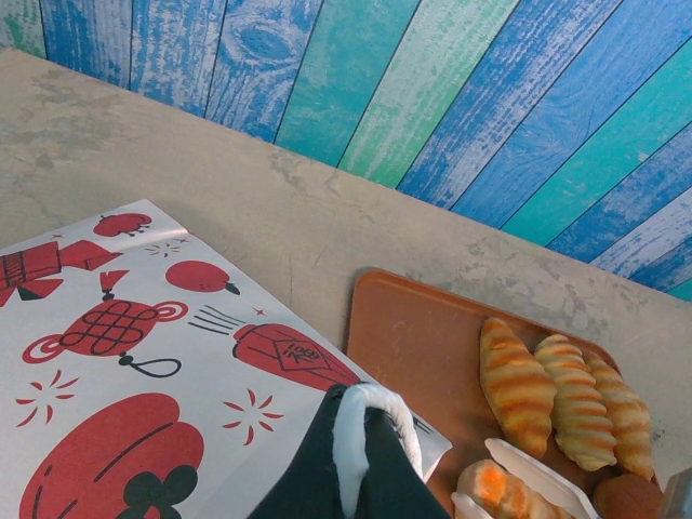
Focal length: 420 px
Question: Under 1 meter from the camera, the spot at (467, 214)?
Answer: Yes

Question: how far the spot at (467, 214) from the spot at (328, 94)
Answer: 0.286 meters

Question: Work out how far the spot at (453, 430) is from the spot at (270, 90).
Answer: 0.444 meters

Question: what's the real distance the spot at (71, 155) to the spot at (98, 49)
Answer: 0.159 meters

